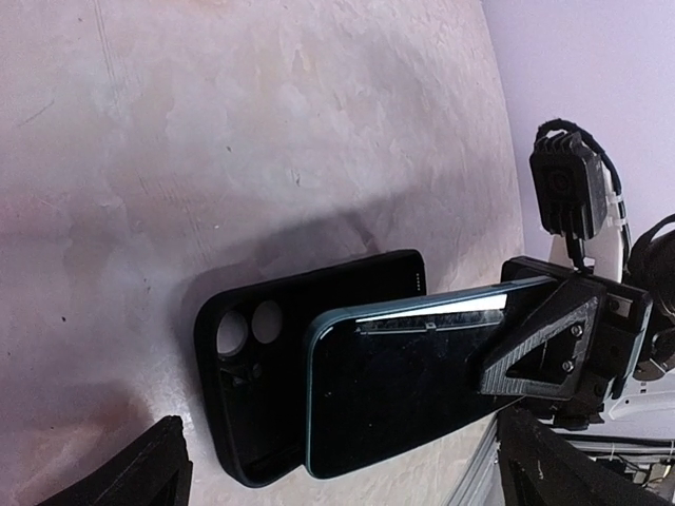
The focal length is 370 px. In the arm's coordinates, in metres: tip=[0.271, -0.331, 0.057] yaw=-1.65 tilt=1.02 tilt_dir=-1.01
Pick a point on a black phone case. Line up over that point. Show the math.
Black phone case: at (254, 387)
Going straight down, the gripper lands at: (239, 404)
Gap right in the image ≈ 0.008 m
Gap up in the image ≈ 0.005 m
Image right, in the arm's axes = (cos(yaw), sin(yaw)) = (cos(-1.65), sin(-1.65)) = (-0.079, -0.997)
Image up, in the arm's axes = (-sin(yaw), cos(yaw)) = (0.997, -0.079)
Move = gap right × image right + gap up × image up = 0.008 × (-0.079, -0.997) + 0.005 × (0.997, -0.079) = (0.004, -0.008) m
Goal = tip + move = (0.271, -0.331) + (0.004, -0.008) = (0.275, -0.339) m
Length of the move = √(0.004² + (-0.008)²) = 0.009 m
Already lined up (within 0.02 m)? 0.009 < 0.02, so yes
